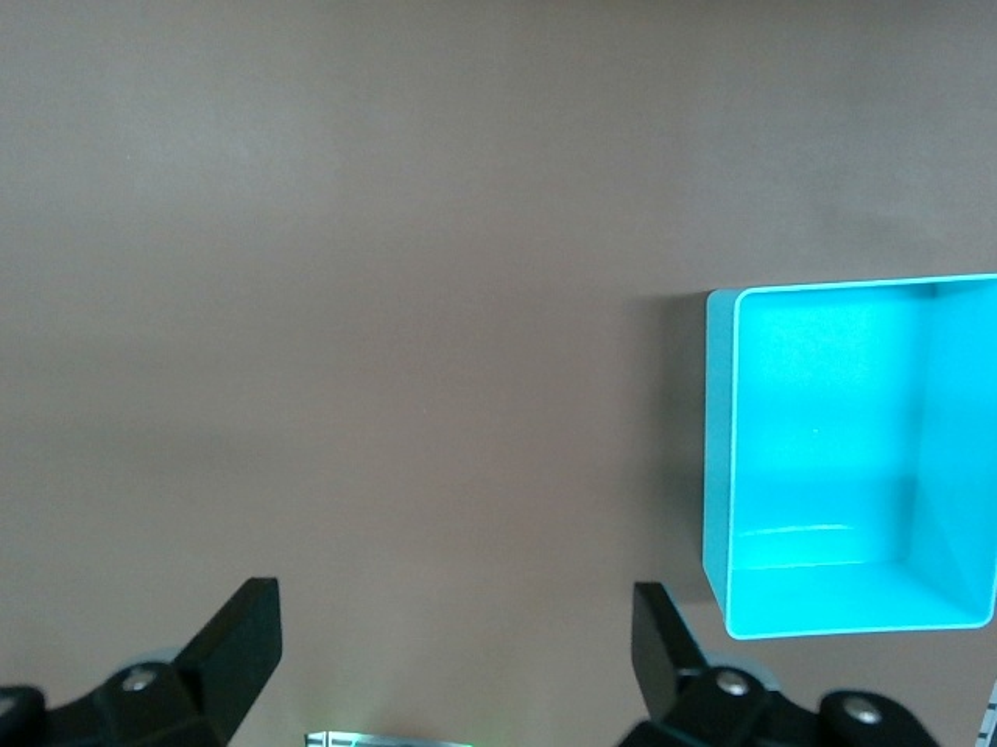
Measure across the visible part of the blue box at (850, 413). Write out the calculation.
Physical size ≈ 32.8 cm
Edges: (850, 282), (850, 632)
Size in the image = 632 - 282 = 350 px
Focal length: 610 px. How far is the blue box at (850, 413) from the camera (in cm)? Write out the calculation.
Distance = focal length · physical size / size in the image = 610 · 32.8 / 350 = 57.2 cm
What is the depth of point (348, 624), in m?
0.67
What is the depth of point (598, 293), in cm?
57.9
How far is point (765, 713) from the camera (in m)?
0.10
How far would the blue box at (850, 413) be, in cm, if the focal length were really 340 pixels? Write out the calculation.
Distance = focal length · physical size / size in the image = 340 · 32.8 / 350 = 31.9 cm
